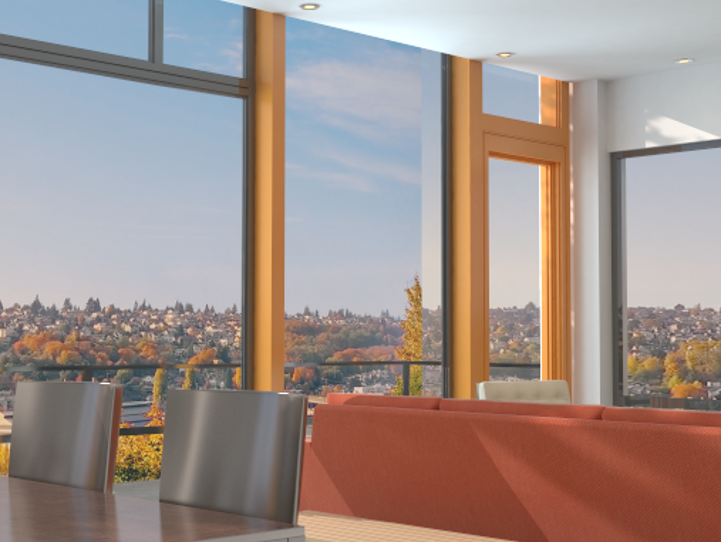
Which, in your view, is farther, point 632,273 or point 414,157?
point 632,273

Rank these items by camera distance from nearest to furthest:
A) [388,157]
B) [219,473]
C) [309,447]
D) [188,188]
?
[219,473], [309,447], [188,188], [388,157]

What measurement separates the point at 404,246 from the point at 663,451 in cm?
488

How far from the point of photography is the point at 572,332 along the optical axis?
406 inches

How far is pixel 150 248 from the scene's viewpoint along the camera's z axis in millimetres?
7468

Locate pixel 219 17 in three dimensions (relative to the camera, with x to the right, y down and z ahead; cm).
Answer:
(-89, -160, 792)

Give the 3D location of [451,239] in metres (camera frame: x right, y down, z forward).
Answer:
(0.67, -0.23, 9.43)

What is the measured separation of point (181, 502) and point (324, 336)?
553 cm

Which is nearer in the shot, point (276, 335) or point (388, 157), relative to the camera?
point (276, 335)

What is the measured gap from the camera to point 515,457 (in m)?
4.76

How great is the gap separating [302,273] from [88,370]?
1.78 m

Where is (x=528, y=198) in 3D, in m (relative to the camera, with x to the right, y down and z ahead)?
(1.31, -0.57, 10.02)

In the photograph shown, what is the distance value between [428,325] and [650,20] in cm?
262

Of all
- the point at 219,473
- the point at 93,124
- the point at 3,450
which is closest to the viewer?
the point at 219,473

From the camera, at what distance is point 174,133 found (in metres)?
7.63

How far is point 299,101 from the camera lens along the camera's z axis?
8399 mm

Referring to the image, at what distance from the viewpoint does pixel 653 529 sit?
14.4 ft

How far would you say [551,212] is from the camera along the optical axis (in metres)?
10.2

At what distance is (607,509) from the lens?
14.8 ft

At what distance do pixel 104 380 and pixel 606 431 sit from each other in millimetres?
3593

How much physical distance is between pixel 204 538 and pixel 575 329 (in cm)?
810

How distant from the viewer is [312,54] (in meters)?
8.49

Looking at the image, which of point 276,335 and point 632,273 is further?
point 632,273
